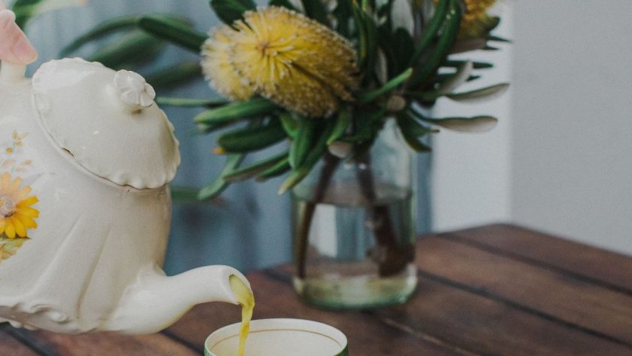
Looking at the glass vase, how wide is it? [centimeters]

9.8 centimetres

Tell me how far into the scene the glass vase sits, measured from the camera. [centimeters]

107.0 centimetres

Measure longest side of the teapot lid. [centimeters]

9.3 centimetres

